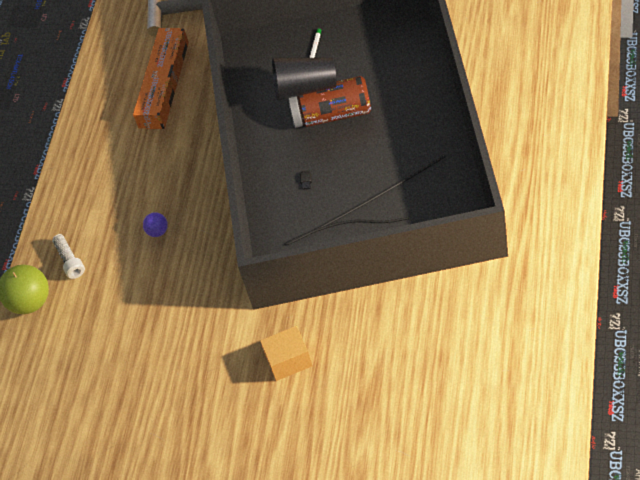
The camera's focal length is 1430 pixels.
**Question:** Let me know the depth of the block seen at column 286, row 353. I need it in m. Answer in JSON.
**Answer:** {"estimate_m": 2.09}

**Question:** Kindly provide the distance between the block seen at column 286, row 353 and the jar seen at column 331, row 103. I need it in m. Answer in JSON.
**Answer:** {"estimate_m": 0.47}

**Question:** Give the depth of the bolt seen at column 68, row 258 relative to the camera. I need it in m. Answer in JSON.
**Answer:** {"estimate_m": 2.28}

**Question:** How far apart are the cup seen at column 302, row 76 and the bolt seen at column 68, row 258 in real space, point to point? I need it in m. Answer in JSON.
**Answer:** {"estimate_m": 0.47}

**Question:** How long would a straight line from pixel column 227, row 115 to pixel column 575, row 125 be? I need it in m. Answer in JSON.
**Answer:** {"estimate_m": 0.57}

